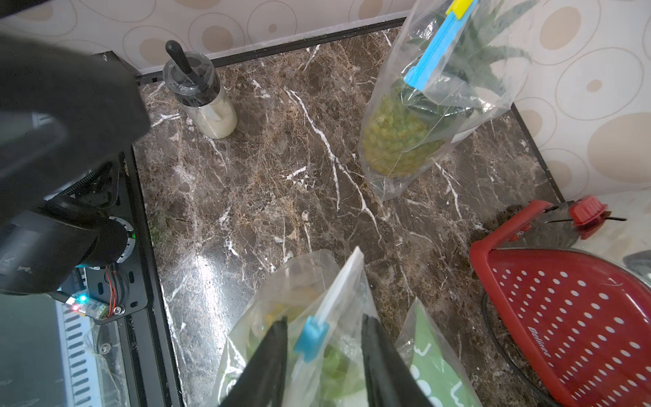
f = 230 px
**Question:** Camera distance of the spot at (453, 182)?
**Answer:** In this image, the depth of the spot at (453, 182) is roughly 42.3cm.

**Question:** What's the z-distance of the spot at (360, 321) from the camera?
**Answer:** In this image, the depth of the spot at (360, 321) is roughly 18.8cm.

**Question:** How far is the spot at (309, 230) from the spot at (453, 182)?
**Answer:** A string stretched from the spot at (309, 230) to the spot at (453, 182) would measure 28.0cm.

